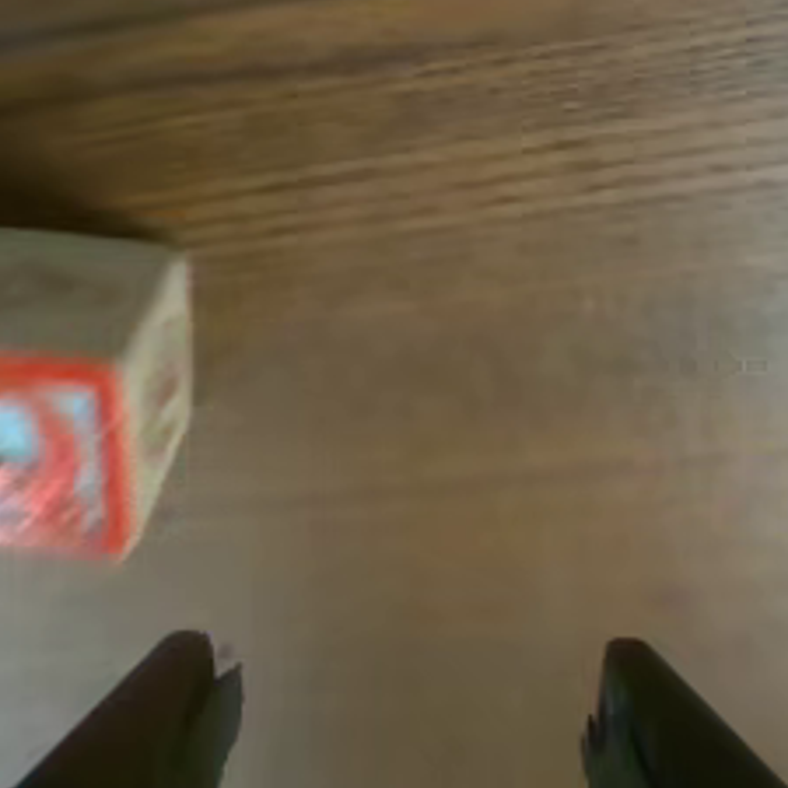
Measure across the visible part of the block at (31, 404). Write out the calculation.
Real span ≈ 4.1 cm
Edge pixels: (17, 544), (49, 234)
Span in pixels = √((49 - 17)² + (544 - 234)²) = 312 px
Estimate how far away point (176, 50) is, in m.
0.147
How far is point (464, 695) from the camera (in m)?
0.199
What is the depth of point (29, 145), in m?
0.155
